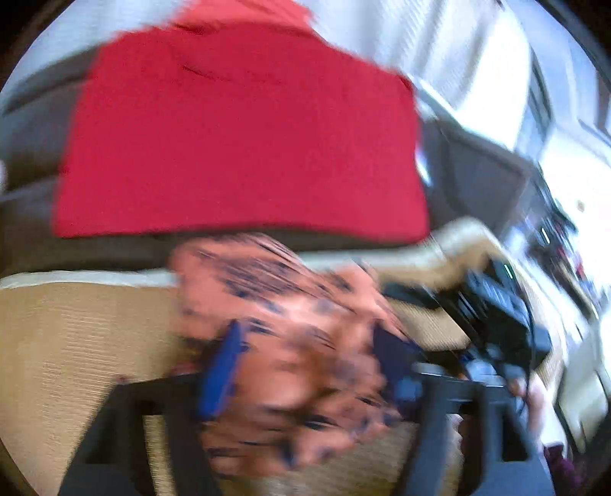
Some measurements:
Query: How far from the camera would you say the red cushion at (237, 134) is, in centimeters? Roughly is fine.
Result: 37 cm
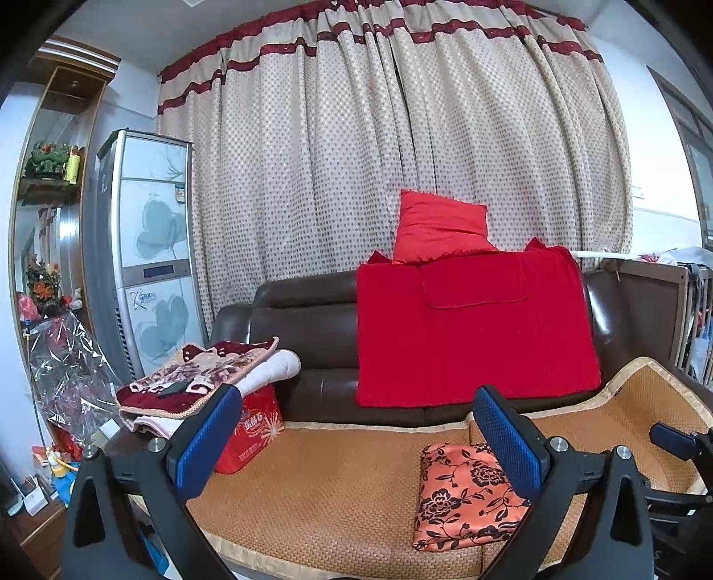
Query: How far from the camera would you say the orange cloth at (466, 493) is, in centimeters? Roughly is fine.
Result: 40 cm
